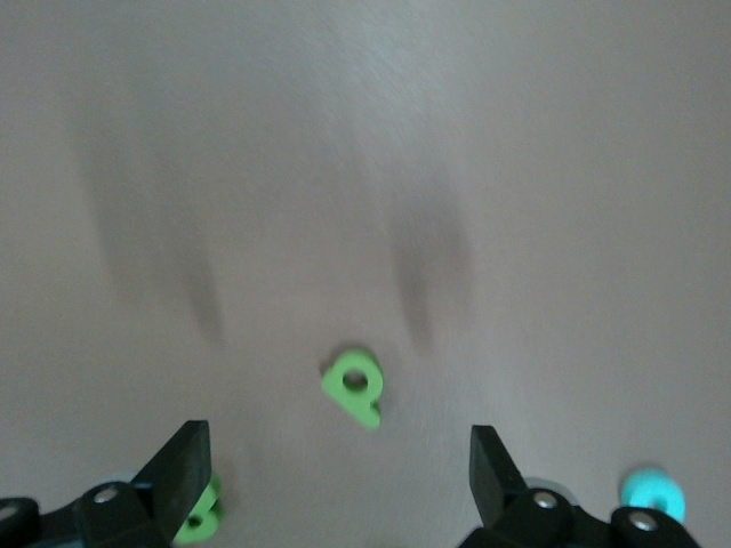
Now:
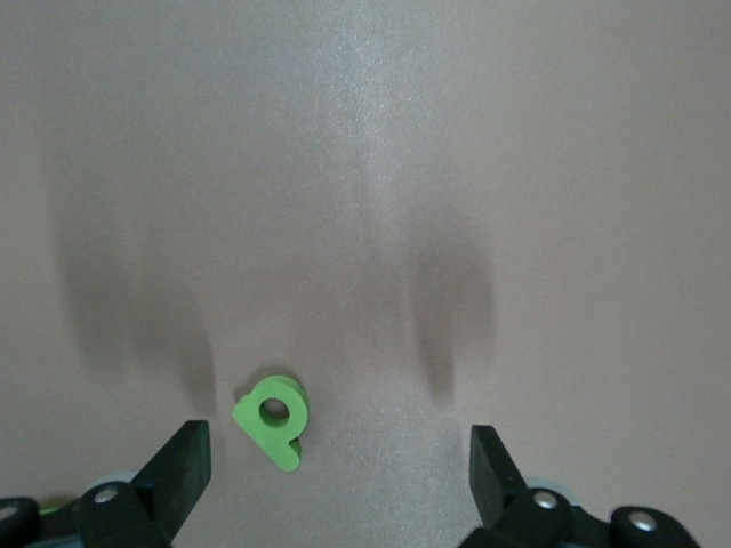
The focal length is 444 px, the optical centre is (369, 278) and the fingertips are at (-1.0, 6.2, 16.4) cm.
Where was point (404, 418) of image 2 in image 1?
[466, 375]
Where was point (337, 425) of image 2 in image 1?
[408, 385]
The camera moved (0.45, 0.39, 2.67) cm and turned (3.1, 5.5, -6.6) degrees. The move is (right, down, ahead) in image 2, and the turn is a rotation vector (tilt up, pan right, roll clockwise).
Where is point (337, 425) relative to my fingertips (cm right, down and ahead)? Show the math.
Match in image 1: (408, 385)
Lens distortion: small
With the camera's turn undone = (408, 385) rotated by (-3.1, -5.5, 6.6) degrees = (352, 412)
Shift in x = 352 - 337 = 15 px
Pixels from centre = 352 - 369 = -17 px
Depth = (focal length · move right - pixels from centre · move ahead) / shift = (444 · 0.45 - (-17) · 2.67) / 15 = (199.8 - (-45.39)) / 15 = 245.19 / 15 = 16.3 cm
Right of the camera = (x - centre x) · depth / focal length = (337 - 369) · 16.3 / 444 = -1.2 cm
Down from the camera = (y - centre y) · depth / focal length = (425 - 278) · 16.3 / 444 = 5.4 cm
Offset = (right, down, depth) - fingertips = (-1.2, 5.4, 16.3) - (-1.0, 6.2, 16.4) = (-0.2, -0.8, -0.1) cm
Between the fingers? yes
